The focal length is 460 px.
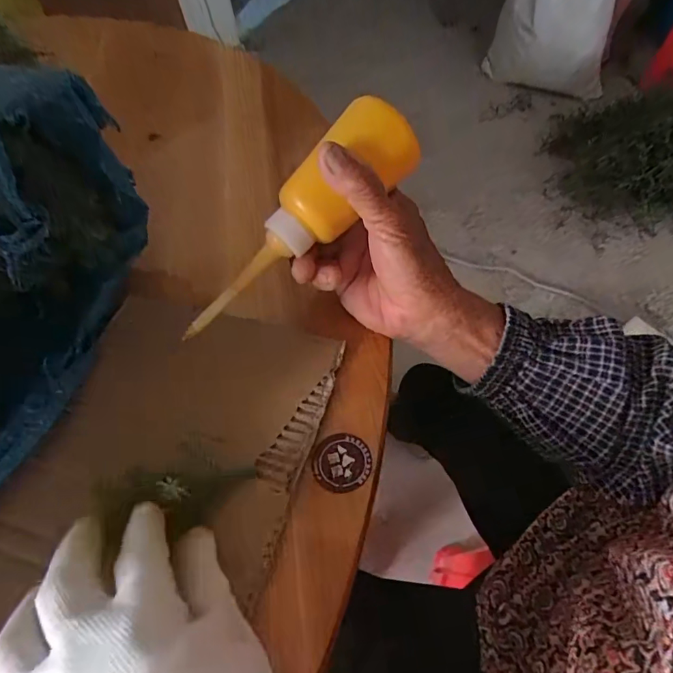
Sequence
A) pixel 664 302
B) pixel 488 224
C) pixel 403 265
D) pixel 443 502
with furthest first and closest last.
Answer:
pixel 488 224
pixel 664 302
pixel 443 502
pixel 403 265

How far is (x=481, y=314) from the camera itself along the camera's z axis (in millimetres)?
286

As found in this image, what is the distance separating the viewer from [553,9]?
1278 mm

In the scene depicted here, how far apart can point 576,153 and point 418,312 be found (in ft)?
4.08

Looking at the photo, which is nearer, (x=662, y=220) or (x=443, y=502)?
(x=443, y=502)

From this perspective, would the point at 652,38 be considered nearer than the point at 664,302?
No

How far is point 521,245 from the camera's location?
1254mm

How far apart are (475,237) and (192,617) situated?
1243 millimetres

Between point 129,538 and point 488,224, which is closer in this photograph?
point 129,538

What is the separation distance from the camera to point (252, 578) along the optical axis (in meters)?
0.23

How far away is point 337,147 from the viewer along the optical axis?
252mm

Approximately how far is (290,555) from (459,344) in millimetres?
158

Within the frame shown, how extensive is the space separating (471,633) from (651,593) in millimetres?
278

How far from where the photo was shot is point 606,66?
1430 millimetres

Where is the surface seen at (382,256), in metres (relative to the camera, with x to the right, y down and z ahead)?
(0.027, -0.047, 0.271)

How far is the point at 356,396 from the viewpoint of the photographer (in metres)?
0.29

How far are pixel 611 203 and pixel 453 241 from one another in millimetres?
416

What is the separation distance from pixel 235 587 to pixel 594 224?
1.31 m

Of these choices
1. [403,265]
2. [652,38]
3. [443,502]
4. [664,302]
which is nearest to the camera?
[403,265]

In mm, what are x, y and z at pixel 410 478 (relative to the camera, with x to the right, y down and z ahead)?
(148, 283, 920)

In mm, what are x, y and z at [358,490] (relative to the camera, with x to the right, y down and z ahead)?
(12, 85, 255)

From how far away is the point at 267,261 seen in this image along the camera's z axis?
0.28m

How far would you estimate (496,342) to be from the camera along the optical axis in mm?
290
